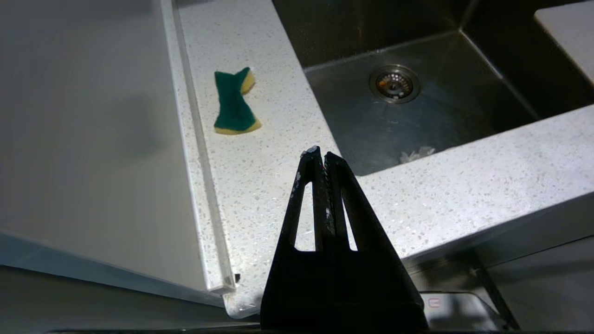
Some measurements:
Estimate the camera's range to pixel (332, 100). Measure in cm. 67.8 cm
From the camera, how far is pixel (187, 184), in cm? 30.6 cm
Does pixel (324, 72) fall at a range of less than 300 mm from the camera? no
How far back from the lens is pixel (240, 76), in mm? 424 mm
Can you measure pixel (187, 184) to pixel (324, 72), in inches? 20.0 in
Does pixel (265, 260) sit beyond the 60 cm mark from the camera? no
